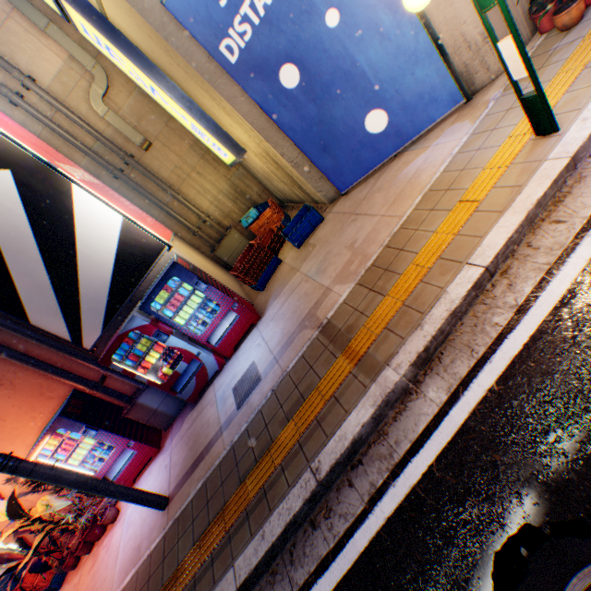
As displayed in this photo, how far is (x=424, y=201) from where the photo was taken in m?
4.33

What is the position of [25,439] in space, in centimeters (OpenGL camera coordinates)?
(-568, -302, -621)

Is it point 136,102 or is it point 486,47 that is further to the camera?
point 136,102

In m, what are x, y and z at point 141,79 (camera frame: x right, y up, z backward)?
(-3.71, 5.20, -7.13)

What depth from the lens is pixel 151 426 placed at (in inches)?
266

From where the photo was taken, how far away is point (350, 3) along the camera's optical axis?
4223 millimetres

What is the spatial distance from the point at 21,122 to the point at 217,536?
33.3 feet

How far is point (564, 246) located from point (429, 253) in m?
1.24

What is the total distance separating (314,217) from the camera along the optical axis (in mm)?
6711

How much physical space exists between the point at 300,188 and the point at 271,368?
4.66 m

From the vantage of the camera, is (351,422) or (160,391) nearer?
(351,422)

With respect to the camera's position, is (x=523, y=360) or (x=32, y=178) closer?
(x=523, y=360)

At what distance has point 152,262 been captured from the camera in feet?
19.4

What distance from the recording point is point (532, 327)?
8.34 ft

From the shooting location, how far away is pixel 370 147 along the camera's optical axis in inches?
223

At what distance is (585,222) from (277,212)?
6.61m

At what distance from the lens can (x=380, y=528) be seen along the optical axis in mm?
2551

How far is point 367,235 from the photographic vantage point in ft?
16.4

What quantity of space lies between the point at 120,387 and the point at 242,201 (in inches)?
252

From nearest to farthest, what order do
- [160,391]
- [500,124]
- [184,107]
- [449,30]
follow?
[500,124]
[449,30]
[160,391]
[184,107]

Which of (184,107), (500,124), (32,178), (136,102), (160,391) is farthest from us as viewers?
(136,102)

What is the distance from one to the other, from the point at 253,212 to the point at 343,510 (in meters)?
6.78

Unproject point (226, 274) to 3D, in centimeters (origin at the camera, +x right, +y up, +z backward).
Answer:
(-204, 62, -877)
